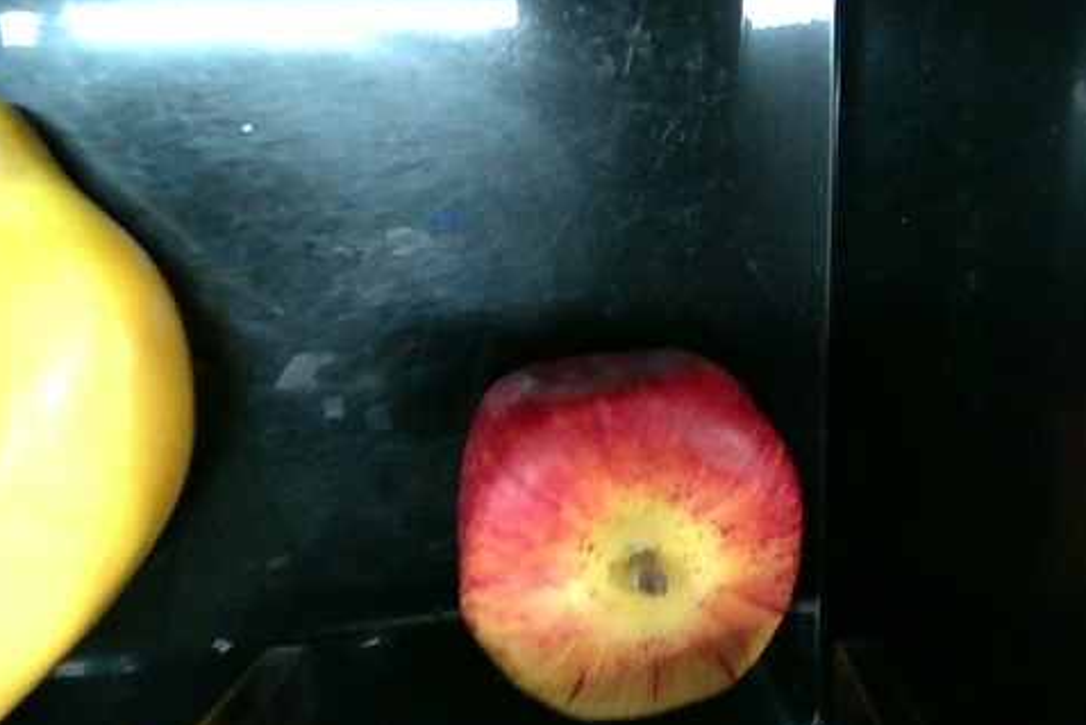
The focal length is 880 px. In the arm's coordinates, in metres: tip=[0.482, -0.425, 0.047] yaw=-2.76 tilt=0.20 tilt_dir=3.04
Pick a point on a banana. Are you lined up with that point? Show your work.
Banana: at (39, 457)
Going straight down, the gripper lands at: (581, 663)
Gap right in the image ≈ -0.096 m
Gap up in the image ≈ 0.041 m
Image right, in the arm's axes = (cos(yaw), sin(yaw)) = (cos(-2.76), sin(-2.76)) = (-0.928, -0.372)
Image up, in the arm's axes = (-sin(yaw), cos(yaw)) = (0.372, -0.928)
Move = gap right × image right + gap up × image up = -0.096 × (-0.928, -0.372) + 0.041 × (0.372, -0.928) = (0.104, -0.002) m
Target = tip + move = (0.482, -0.425) + (0.104, -0.002) = (0.586, -0.427) m
Length of the move = √(0.104² + (-0.002)²) = 0.104 m
Lined up (within 0.02 m)? 0.104 ≥ 0.02, so no
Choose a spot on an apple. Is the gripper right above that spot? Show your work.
Apple: at (632, 532)
Going straight down, the gripper lands at: (581, 663)
Gap right in the image ≈ 0.009 m
Gap up in the image ≈ 0.028 m
Image right, in the arm's axes = (cos(yaw), sin(yaw)) = (cos(-2.76), sin(-2.76)) = (-0.928, -0.372)
Image up, in the arm's axes = (-sin(yaw), cos(yaw)) = (0.372, -0.928)
Move = gap right × image right + gap up × image up = 0.009 × (-0.928, -0.372) + 0.028 × (0.372, -0.928) = (0.002, -0.029) m
Target = tip + move = (0.482, -0.425) + (0.002, -0.029) = (0.484, -0.454) m
Length of the move = √(0.002² + (-0.029)²) = 0.029 m
Lined up (within 0.02 m)? 0.029 ≥ 0.02, so no
